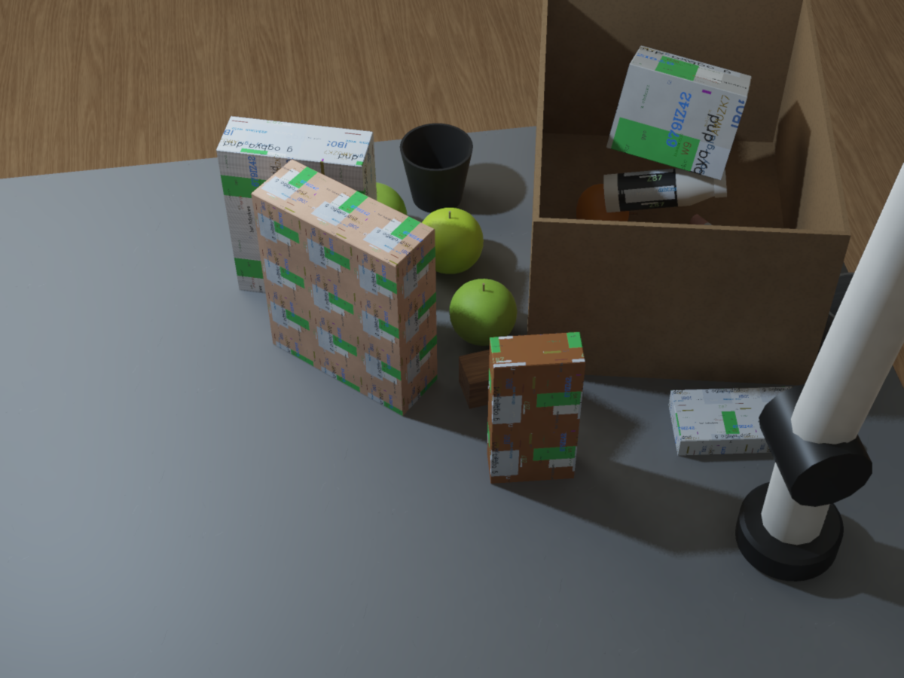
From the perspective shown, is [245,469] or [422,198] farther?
[422,198]

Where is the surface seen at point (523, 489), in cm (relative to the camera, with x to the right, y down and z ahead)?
(7.1, 15.0, 141.5)

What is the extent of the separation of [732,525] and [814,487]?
0.162 metres

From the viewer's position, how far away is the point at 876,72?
9.537 feet

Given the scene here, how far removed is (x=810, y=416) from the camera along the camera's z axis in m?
1.210

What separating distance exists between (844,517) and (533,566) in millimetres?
312

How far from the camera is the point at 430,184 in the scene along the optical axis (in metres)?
1.642

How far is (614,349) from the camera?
1.484 meters

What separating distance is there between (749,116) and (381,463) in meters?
0.663

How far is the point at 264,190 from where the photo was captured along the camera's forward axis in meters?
1.386

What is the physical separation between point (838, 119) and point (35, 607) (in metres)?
1.997

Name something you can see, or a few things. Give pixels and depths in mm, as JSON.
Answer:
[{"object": "block", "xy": [474, 377], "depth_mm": 1461}]

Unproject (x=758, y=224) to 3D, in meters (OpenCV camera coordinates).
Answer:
(0.360, -0.134, 1.667)

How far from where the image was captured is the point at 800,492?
1.239 m

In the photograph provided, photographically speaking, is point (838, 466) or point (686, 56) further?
point (686, 56)

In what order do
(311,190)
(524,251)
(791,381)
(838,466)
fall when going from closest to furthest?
1. (838,466)
2. (311,190)
3. (791,381)
4. (524,251)

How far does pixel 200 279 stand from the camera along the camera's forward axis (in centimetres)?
161.4

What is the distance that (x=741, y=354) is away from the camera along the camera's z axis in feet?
4.840
